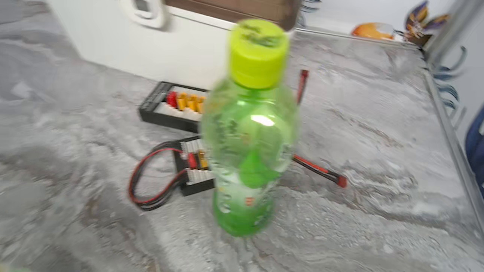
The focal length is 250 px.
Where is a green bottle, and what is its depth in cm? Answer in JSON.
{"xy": [248, 124], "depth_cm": 13.8}
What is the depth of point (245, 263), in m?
0.27
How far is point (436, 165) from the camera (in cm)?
37.0
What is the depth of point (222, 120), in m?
0.14
